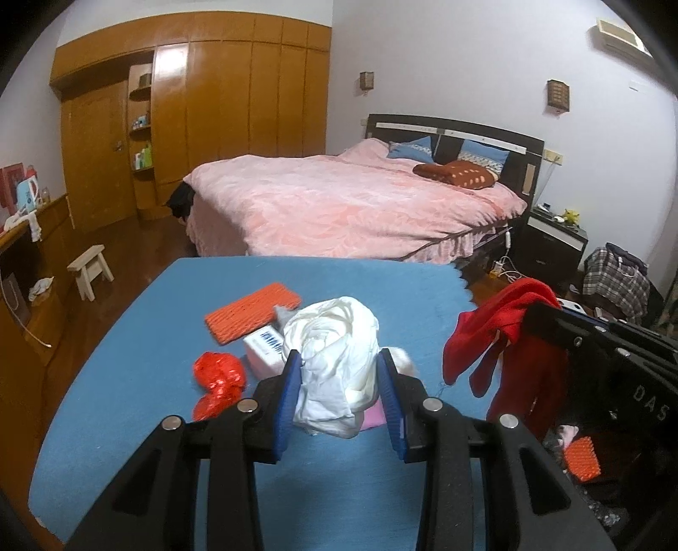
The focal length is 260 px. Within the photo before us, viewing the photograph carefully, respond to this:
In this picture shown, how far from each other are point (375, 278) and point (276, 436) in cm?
40.0

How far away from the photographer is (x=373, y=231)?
72.4 centimetres

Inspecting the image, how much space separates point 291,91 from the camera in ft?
8.351

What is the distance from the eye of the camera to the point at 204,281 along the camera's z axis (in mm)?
423

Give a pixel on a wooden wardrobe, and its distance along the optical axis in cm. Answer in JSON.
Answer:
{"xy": [220, 110], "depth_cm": 217.6}

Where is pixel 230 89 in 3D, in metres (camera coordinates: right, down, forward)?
(-1.220, -2.241, 2.087)

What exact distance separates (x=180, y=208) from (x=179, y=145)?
1352 millimetres

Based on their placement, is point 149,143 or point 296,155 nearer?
point 149,143

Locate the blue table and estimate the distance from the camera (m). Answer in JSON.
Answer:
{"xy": [136, 373], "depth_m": 0.243}

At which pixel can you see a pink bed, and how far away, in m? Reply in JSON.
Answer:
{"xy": [352, 204], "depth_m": 0.753}

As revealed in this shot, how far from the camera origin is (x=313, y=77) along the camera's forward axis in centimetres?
258.4

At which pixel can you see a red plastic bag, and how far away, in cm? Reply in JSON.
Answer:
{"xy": [218, 377], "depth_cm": 22.3}

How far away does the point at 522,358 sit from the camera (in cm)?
12.5

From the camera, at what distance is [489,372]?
0.145 m

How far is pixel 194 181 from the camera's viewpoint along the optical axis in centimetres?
126.4

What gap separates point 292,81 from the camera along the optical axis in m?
2.461

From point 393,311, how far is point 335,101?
138.60 inches

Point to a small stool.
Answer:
(91, 271)

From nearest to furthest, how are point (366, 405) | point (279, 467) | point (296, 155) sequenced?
point (366, 405)
point (279, 467)
point (296, 155)

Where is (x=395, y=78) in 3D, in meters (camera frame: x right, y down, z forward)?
(0.615, -2.273, 2.066)

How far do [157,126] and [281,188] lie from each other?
2446 millimetres
